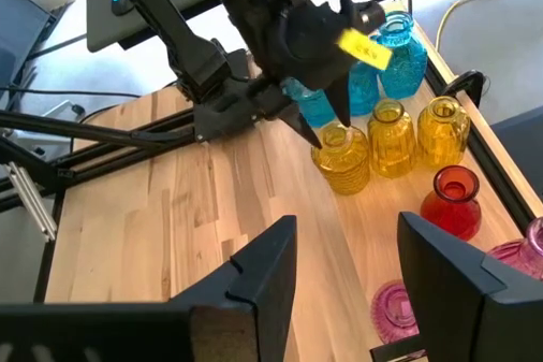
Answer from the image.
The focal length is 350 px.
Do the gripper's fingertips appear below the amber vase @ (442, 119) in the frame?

Yes.

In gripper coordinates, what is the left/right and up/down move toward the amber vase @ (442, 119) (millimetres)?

The gripper should go 134 millimetres right and 32 millimetres down.

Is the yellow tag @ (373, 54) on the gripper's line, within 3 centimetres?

No.

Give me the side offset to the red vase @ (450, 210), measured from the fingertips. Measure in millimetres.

131 millimetres right, more or less.

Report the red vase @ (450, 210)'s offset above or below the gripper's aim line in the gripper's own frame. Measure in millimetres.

For the arm to point straight at the red vase @ (450, 210), its up/down shift in the gripper's frame is 115 millimetres down.

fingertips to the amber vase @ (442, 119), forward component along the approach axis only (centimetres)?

Estimated 29.9 centimetres.

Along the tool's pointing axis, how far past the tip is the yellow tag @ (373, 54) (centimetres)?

Looks like 18.7 centimetres.

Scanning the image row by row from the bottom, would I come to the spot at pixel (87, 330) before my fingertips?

Yes.

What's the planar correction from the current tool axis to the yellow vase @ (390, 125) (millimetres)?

You'd move 74 millimetres right and 38 millimetres down.

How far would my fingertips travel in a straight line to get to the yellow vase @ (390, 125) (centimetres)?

30.9 centimetres from the fingertips.

